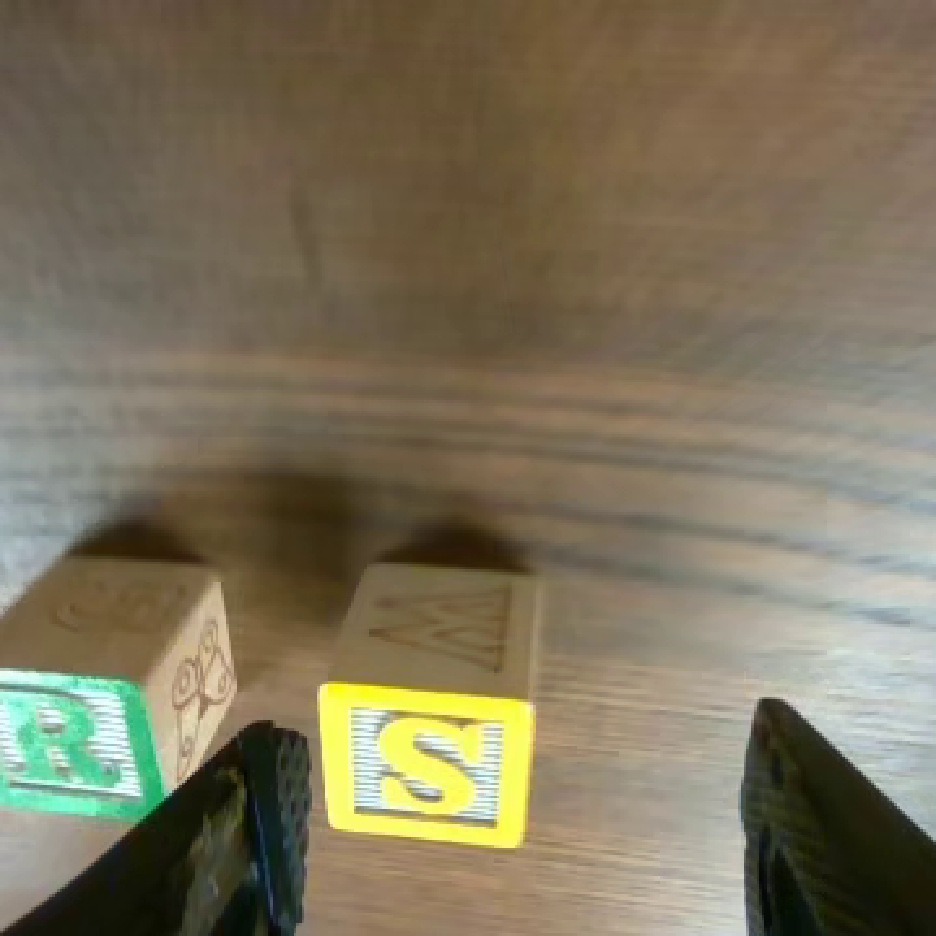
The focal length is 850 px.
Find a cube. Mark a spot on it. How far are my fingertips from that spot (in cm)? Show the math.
Where the fingertips would meet: at (487, 767), depth ≈ 9.5 cm
Cube: at (92, 685), depth ≈ 12.3 cm
Ahead = object depth - fingertip depth = 12.3 - 9.5 = 2.8 cm
Right of the fingertips ≈ -5.8 cm
Down from the fingertips ≈ -0.2 cm
Total distance = √(ahead² + right² + down²) = √(2.8² + (-5.8)² + (-0.2)²) = 6.4 cm
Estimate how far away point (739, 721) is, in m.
0.154
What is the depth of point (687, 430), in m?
0.129
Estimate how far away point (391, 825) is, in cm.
12.9
